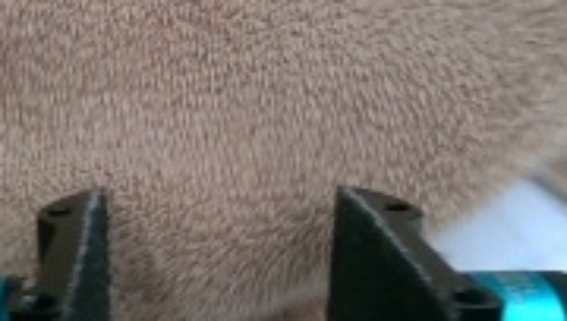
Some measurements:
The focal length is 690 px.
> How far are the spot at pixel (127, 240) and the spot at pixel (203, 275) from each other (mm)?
16 mm
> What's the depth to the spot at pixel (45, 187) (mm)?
134 mm
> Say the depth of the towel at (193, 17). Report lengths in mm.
152 mm
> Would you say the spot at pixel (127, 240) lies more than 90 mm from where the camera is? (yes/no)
yes
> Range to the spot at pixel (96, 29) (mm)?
150 mm
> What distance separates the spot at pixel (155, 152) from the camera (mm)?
139 mm
